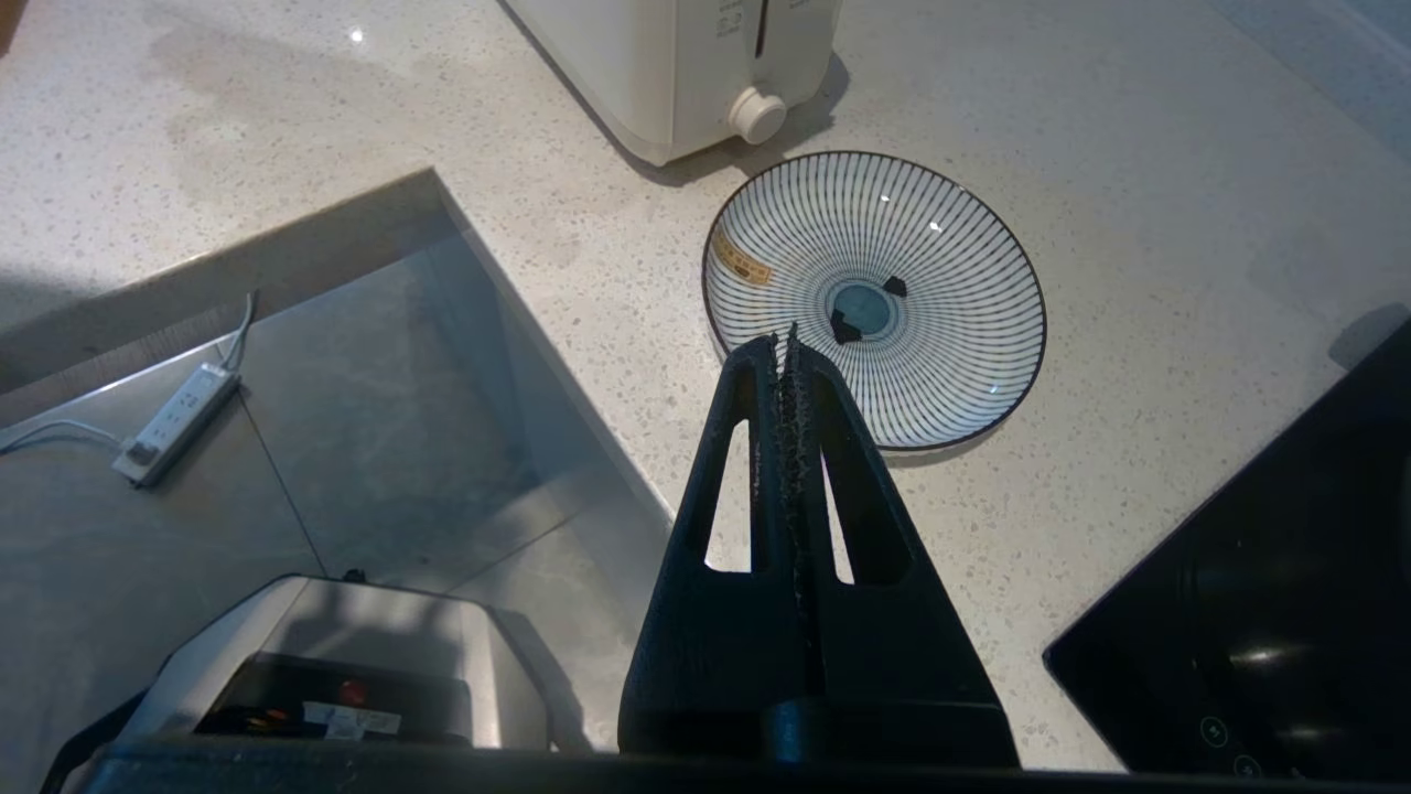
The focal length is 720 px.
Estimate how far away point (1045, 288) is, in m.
0.424
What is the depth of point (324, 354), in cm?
125.4
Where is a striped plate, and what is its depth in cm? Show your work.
Pixel: (958, 364)
Edge pixels: (722, 206), (1034, 379)
Size in pixels = sqrt((1034 - 722)^2 + (379 - 206)^2) = 357 px
Physical size ≈ 18.6 cm
Depth = focal length * physical size / size in pixels = 720 * 18.6 / 357 = 37.5 cm
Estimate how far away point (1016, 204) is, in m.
0.450
